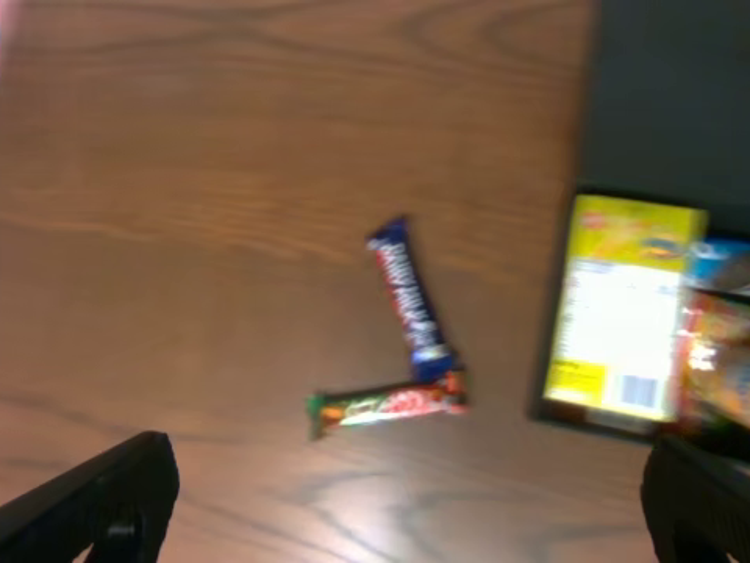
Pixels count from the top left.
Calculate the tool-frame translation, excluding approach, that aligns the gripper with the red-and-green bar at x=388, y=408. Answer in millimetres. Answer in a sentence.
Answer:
Move the gripper 15mm to the left and 217mm down.
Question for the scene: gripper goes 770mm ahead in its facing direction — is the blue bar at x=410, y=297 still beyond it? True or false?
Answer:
False.
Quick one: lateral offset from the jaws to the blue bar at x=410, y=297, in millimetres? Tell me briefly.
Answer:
Should be 4mm to the right.
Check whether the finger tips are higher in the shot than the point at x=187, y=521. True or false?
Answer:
True.
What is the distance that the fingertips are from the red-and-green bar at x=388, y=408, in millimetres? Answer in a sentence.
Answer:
It measures 349mm.
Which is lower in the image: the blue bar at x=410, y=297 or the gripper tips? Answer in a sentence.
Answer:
In the image, the gripper tips appear lower than the blue bar at x=410, y=297.
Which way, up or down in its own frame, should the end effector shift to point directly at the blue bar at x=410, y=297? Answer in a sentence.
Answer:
In the gripper's own frame, pointing straight at the blue bar at x=410, y=297 requires the gripper to move down.
